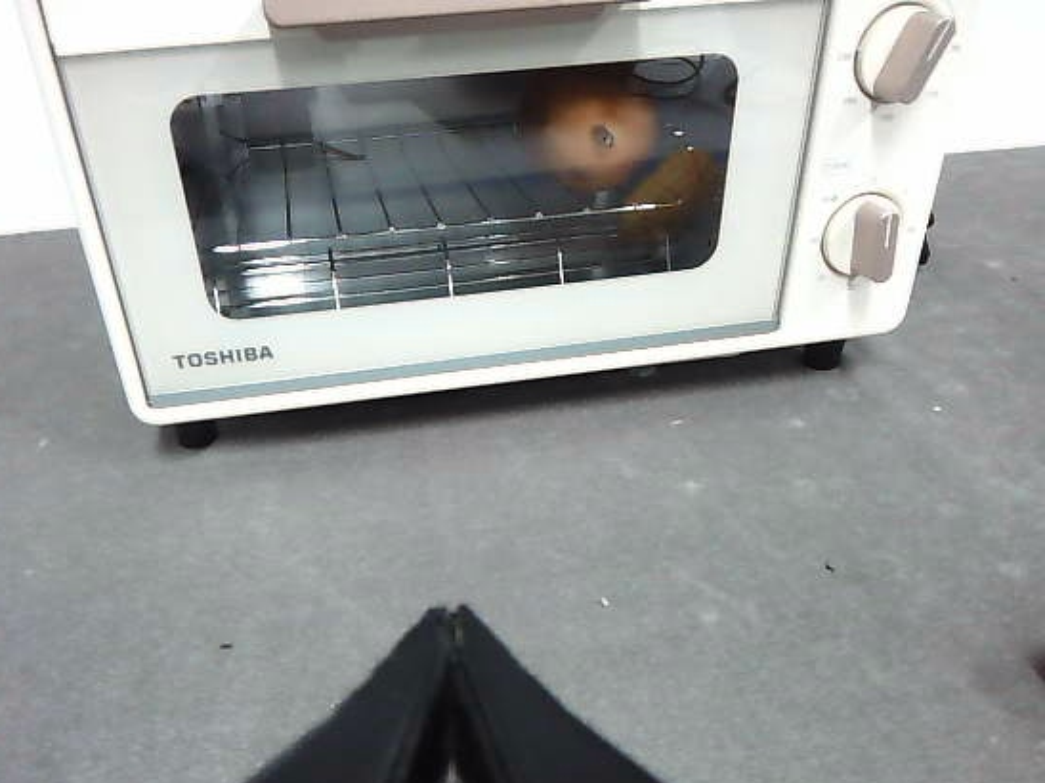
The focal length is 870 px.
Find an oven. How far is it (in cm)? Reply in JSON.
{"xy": [554, 190], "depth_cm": 35.5}
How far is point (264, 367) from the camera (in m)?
0.38
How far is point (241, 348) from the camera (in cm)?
36.9
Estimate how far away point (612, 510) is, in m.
0.35
